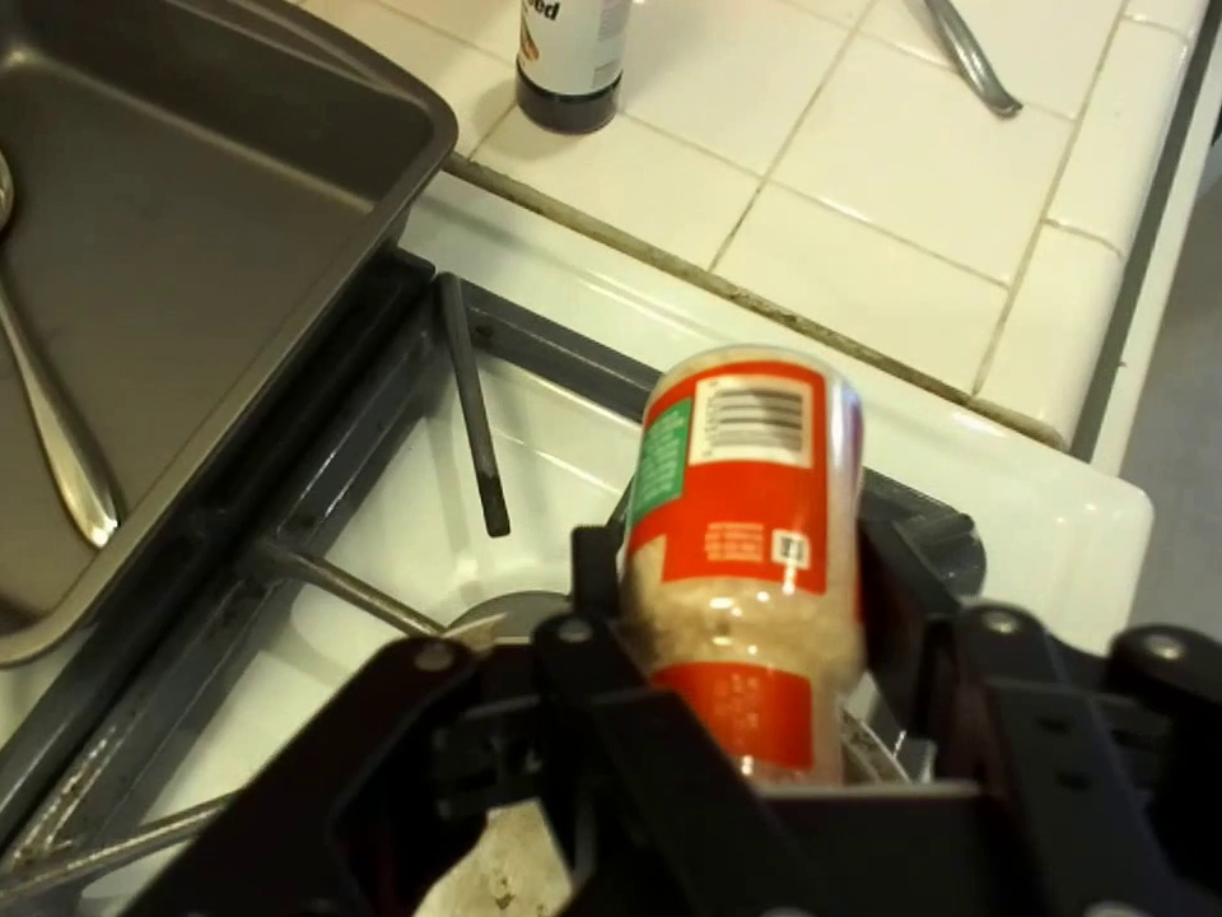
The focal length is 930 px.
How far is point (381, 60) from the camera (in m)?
0.320
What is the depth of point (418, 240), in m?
0.381
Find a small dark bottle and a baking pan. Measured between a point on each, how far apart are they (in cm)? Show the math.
Small dark bottle: pixel (570, 36), depth ≈ 35.6 cm
Baking pan: pixel (225, 148), depth ≈ 35.8 cm
Gap in the image plane ≈ 13.9 cm
Depth gap = 35.8 - 35.6 = 0.2 cm
Straight-line distance = sqrt(gap in the image plane^2 + depth gap^2) = sqrt(13.9^2 + 0.2^2) = 13.9 cm
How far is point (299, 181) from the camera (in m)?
0.353
